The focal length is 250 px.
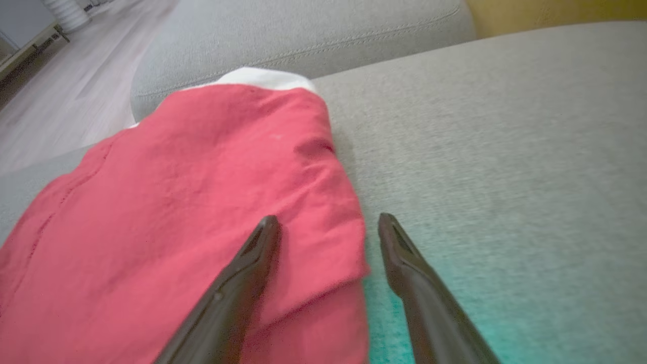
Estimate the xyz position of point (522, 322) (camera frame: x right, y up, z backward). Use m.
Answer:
(0.073, -0.045, -0.089)

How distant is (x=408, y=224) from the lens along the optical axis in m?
0.118

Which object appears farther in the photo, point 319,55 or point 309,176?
point 319,55

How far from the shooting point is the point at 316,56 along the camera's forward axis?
0.338 meters

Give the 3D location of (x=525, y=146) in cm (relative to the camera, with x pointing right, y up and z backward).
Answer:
(11.0, 3.1, -13.3)

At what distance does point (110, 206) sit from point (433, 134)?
173 mm

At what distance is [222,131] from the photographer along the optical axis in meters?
0.130

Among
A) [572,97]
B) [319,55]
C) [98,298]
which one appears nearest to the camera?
[98,298]

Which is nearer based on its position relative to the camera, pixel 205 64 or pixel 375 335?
pixel 375 335

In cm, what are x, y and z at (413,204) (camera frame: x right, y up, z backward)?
(4.5, -0.1, -12.4)

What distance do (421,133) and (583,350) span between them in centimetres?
12.1

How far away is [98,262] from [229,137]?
79mm

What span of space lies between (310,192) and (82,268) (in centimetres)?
9.8

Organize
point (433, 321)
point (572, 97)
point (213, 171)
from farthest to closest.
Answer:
point (572, 97) → point (213, 171) → point (433, 321)

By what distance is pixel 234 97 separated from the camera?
13.2 cm

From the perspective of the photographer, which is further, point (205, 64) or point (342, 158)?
point (205, 64)

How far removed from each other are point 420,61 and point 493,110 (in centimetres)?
8.7

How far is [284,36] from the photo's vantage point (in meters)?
0.340

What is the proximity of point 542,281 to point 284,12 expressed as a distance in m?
0.424

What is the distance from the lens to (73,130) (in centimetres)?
107.3

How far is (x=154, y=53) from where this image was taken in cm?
39.0

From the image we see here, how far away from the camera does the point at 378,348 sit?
0.092 meters

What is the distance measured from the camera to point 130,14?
1.943 meters
